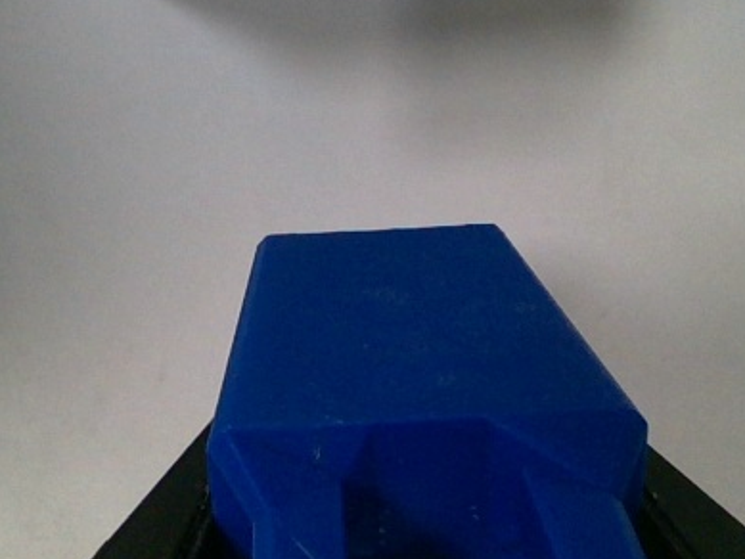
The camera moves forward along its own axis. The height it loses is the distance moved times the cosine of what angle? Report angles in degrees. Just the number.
15
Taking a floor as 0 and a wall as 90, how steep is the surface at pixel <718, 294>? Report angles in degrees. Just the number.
0
